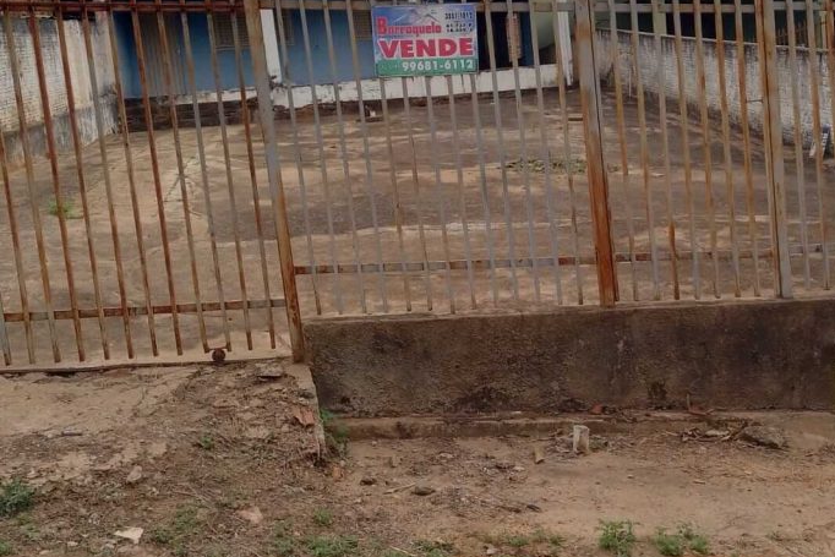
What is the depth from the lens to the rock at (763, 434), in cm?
487.1
